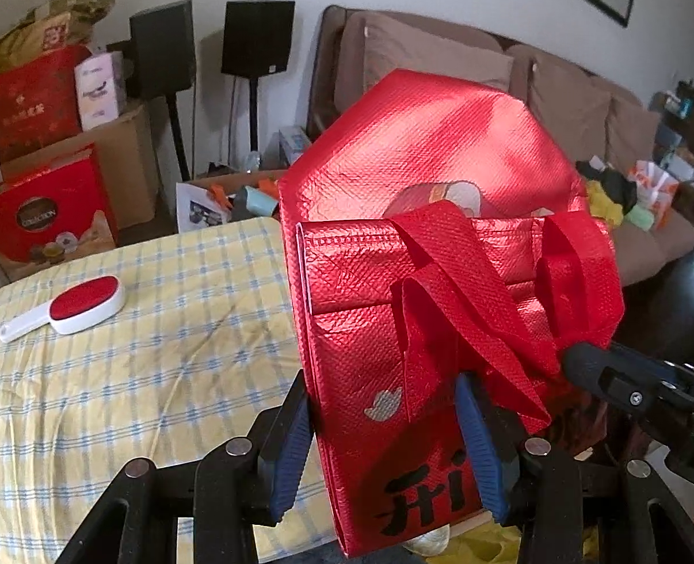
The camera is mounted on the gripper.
the folded red woven tote bag at (424, 286) camera range: 3.9 inches
the spot at (344, 513) depth estimate: 4.2 inches
farther-by the bench at (91, 378) vs the spot at (417, 487): 6.6 inches
Distance (the bench at (91, 378), the spot at (344, 513)): 12.3 inches
the spot at (417, 487) to the folded red woven tote bag at (424, 286) dist: 2.9 inches
distance camera to the spot at (156, 294): 14.7 inches
the spot at (252, 37) camera range: 29.0 inches
the spot at (628, 212) camera depth: 40.9 inches
